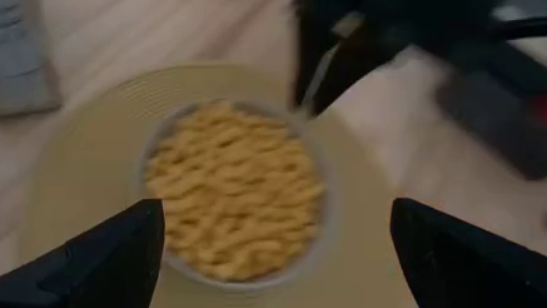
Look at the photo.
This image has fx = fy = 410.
The straight-line distance between the gripper tips and the metal spoon at x=314, y=73 is 187 mm.
